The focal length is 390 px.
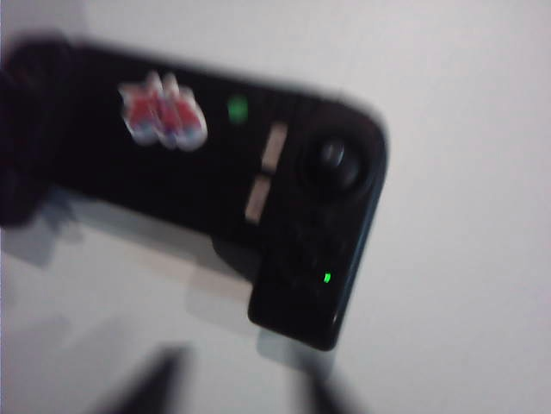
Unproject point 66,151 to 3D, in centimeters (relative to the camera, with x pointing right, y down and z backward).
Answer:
(-11.0, -2.8, -20.3)

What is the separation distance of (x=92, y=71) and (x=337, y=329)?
0.171 m

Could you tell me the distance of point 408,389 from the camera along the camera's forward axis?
188mm

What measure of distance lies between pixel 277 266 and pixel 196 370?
0.078 meters

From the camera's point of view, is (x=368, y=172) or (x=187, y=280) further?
(x=187, y=280)

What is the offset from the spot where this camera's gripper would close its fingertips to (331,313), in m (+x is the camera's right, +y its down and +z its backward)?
(0.029, 0.006, -0.060)

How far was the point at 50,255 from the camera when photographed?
24.2 cm

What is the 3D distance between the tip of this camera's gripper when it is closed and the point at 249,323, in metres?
0.117

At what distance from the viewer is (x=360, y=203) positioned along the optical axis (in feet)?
0.512

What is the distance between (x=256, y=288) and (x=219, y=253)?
56 millimetres

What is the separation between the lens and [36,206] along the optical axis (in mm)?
212

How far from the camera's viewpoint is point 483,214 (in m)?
0.182

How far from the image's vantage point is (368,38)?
19.8cm

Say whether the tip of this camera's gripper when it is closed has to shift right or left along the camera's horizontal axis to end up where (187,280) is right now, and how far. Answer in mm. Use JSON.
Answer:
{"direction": "left", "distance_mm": 43}

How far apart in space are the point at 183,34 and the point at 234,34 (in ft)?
0.102

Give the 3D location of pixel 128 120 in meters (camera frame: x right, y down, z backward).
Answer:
(-0.074, -0.042, -0.192)

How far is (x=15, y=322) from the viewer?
0.248 m

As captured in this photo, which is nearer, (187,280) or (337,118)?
(337,118)

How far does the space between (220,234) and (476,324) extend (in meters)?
0.125

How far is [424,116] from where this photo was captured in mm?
190

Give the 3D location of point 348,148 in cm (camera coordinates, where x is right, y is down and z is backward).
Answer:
(2.8, -2.3, -16.1)

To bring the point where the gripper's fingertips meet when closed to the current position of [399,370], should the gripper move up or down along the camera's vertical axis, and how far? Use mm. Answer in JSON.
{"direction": "down", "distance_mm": 42}

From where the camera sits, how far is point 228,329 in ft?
0.697

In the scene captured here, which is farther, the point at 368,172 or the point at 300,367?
the point at 300,367

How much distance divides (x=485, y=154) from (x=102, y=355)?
9.24 inches
